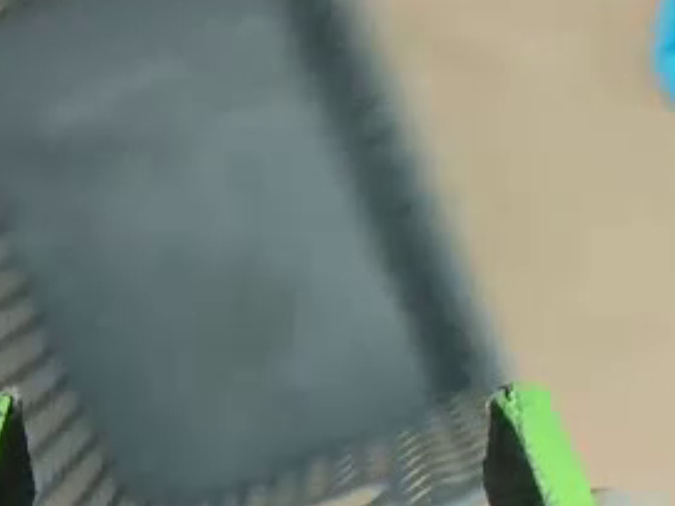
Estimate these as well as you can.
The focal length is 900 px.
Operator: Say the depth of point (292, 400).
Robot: Maybe 48.2 cm.
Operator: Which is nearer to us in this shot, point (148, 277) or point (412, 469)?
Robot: Point (412, 469), by the look of it.
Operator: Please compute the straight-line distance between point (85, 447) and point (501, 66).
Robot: Around 30.0 cm, point to point.
